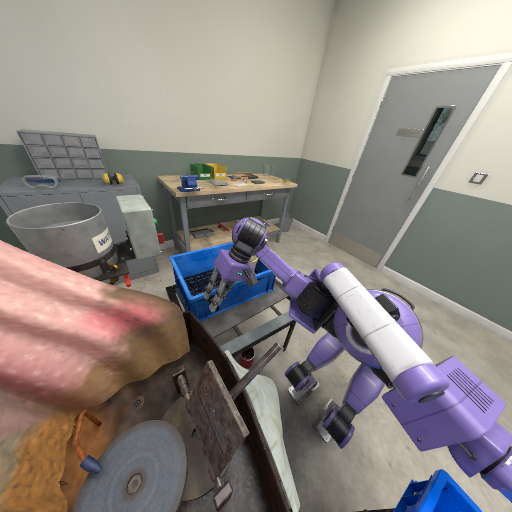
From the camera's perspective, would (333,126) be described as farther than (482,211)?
Yes

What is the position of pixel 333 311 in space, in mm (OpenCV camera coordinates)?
(261, 187, 609)

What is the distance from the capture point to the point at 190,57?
1.596m

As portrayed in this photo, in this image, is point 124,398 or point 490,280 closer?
point 124,398

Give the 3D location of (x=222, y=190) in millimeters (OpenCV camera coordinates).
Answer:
(-320, -625, 1727)

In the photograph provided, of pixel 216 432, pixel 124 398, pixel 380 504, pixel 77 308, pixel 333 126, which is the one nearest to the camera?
pixel 216 432

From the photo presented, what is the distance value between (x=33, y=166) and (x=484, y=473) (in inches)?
103.64

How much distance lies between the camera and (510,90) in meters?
1.378

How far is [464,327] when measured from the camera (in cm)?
179.3

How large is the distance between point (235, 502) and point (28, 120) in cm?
231.5

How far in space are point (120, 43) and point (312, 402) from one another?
284.3 centimetres

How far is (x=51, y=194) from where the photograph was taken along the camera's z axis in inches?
47.04

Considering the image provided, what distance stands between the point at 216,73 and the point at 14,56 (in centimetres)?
139.2

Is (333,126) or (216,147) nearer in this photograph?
(216,147)

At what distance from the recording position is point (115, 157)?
1.632 meters

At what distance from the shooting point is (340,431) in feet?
2.264

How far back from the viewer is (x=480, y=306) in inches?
70.88

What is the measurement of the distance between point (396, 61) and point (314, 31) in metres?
1.024

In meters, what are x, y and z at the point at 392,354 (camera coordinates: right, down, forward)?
(0.258, 0.186, 0.342)

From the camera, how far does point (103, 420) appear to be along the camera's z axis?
0.465 m

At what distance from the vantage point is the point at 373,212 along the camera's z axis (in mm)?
2334

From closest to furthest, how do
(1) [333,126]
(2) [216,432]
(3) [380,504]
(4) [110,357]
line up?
(2) [216,432], (4) [110,357], (3) [380,504], (1) [333,126]

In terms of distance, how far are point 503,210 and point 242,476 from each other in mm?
2582
